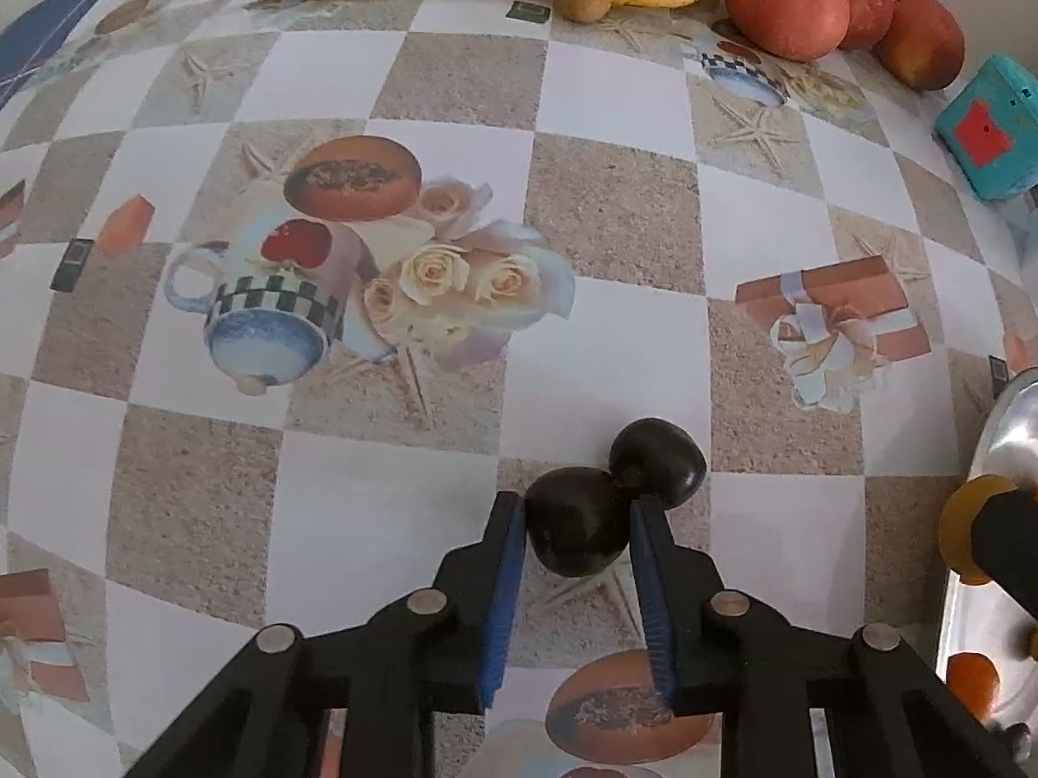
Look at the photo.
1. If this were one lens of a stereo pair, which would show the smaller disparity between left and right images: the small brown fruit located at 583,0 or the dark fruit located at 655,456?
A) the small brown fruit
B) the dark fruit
A
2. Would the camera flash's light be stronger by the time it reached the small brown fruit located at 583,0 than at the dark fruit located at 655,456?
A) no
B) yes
A
